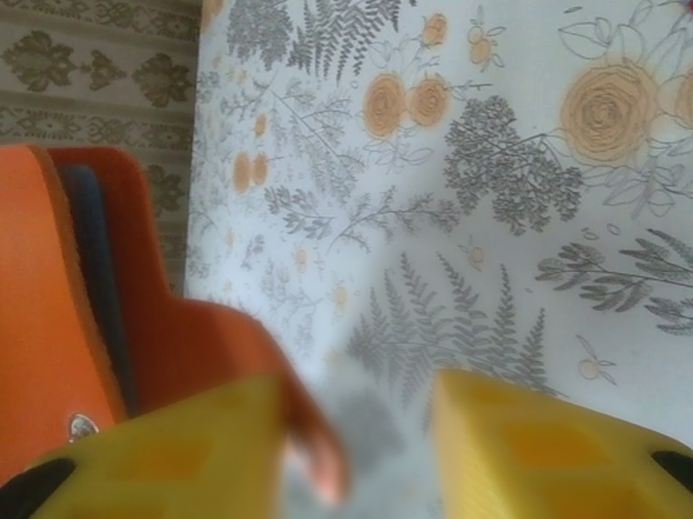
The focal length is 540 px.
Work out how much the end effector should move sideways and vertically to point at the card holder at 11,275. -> 6.1 cm to the left, then 1.9 cm up
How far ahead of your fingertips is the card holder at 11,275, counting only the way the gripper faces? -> about 1.0 cm
